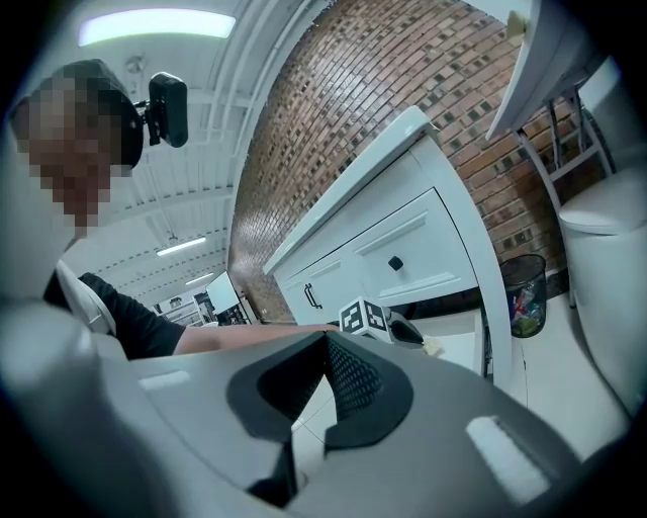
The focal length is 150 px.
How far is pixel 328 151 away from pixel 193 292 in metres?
6.060

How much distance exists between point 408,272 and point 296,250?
0.460 metres

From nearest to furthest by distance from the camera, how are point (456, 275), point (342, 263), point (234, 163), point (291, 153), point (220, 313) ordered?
point (456, 275) < point (342, 263) < point (291, 153) < point (234, 163) < point (220, 313)

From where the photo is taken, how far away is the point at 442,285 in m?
0.291

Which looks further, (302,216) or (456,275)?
(302,216)

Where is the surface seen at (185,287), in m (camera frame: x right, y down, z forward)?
(-4.679, 1.021, 4.042)

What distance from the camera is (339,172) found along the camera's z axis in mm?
910

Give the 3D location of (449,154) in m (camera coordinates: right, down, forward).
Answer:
(0.553, -0.458, 0.486)

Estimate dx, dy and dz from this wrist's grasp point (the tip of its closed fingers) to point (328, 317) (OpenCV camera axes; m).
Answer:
(0.023, 0.216, 0.554)

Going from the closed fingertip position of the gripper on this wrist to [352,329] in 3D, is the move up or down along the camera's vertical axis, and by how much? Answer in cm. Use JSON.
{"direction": "down", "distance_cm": 7.3}

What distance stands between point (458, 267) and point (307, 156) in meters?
1.200

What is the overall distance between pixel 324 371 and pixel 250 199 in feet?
8.309

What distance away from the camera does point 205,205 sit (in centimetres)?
267.8

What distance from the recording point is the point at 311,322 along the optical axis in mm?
791

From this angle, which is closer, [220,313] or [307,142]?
[307,142]

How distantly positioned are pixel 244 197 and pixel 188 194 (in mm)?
1240

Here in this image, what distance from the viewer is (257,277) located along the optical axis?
2.990 meters

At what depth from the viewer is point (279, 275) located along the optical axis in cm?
88.7

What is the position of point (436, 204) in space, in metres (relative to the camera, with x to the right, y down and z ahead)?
(0.222, -0.105, 0.255)

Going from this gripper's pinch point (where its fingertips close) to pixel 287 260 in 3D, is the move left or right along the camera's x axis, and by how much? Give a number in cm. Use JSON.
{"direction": "left", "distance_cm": 17.7}

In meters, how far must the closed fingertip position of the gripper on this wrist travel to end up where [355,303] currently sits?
0.192

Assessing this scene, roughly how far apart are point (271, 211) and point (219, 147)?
1.493m

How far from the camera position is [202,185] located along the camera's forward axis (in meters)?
2.262

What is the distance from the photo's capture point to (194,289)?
14.305 feet

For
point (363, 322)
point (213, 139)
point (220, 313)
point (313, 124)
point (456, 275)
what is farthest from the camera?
point (220, 313)

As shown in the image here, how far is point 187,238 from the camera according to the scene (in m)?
3.228

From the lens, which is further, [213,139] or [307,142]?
[213,139]
